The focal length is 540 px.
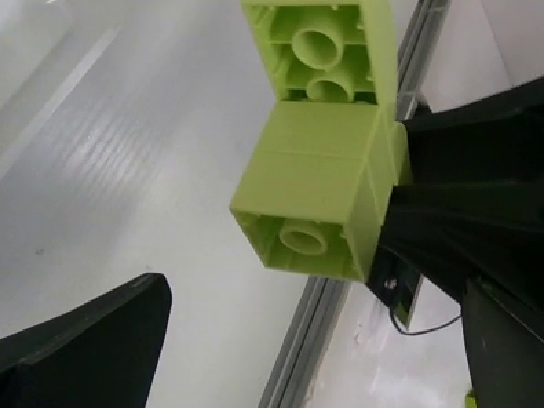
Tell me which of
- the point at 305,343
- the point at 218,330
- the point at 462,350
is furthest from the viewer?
the point at 462,350

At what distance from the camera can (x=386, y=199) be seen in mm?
159

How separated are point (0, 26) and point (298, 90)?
0.541 ft

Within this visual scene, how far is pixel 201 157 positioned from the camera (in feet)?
1.116

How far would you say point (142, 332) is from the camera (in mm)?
134

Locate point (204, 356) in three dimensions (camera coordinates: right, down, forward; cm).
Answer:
(-4.2, 9.7, 34.7)

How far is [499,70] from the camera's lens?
0.692 m

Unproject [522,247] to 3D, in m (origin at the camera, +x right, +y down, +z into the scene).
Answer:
(0.077, 0.013, 0.159)

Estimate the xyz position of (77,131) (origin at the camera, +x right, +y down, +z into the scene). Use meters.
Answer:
(-0.096, -0.036, 0.282)

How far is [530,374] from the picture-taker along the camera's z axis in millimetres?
90

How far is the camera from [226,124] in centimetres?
35.5

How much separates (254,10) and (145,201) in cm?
19.4

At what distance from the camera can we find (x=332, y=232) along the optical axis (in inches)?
5.55

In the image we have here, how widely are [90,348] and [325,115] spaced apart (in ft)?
0.271

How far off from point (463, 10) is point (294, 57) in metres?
0.522

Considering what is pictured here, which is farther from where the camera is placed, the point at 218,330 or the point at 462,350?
the point at 462,350

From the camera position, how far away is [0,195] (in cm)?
25.6

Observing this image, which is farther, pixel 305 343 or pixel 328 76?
pixel 305 343

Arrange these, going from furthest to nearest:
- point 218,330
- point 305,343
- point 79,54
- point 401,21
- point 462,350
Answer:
1. point 462,350
2. point 401,21
3. point 305,343
4. point 218,330
5. point 79,54

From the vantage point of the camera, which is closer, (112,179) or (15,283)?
(15,283)

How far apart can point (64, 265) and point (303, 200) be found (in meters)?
0.185

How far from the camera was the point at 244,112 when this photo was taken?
0.366 meters

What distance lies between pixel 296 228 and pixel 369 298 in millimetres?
358
